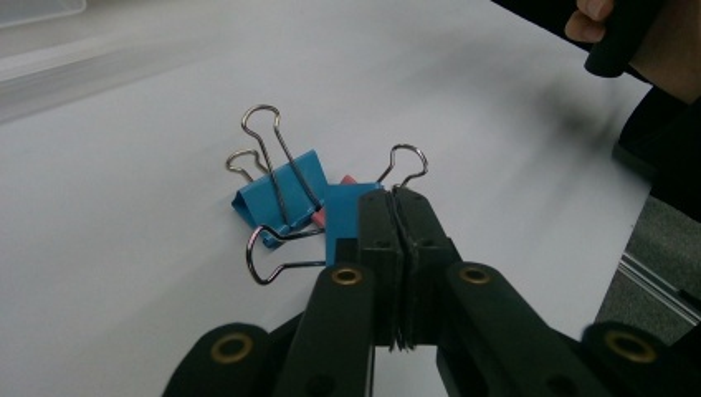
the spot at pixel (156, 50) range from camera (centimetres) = 22
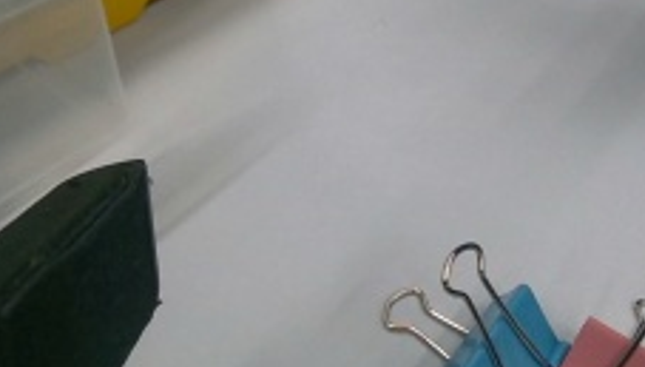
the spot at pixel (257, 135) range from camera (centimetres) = 26
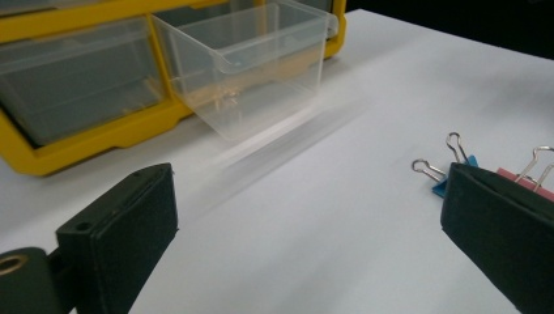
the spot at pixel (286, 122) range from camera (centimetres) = 30
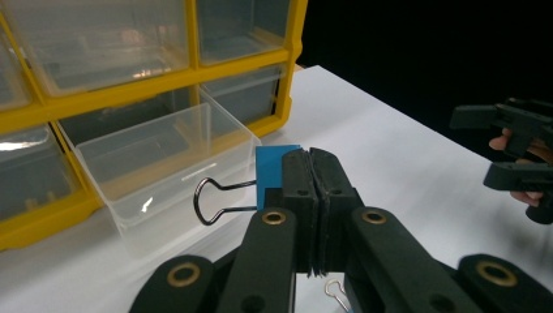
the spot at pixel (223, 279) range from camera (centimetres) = 6
